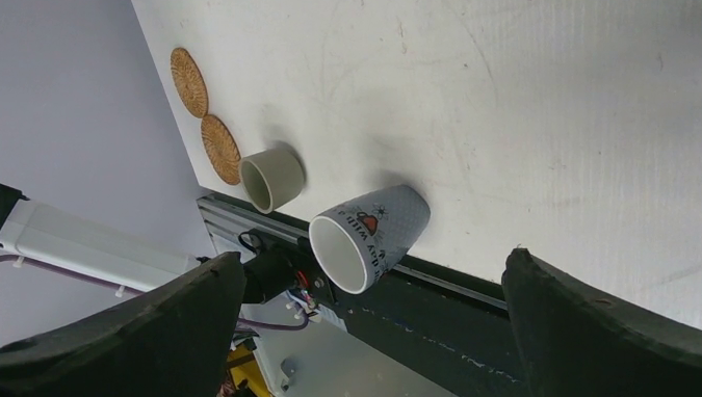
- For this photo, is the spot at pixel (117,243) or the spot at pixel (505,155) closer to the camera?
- Between the spot at pixel (505,155) and the spot at pixel (117,243), the nearer to the camera turns out to be the spot at pixel (505,155).
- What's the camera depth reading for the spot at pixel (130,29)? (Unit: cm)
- The photo places the spot at pixel (130,29) at a depth of 73.6 cm.
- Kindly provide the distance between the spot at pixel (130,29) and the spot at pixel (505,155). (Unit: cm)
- The spot at pixel (130,29) and the spot at pixel (505,155) are 67.5 cm apart.
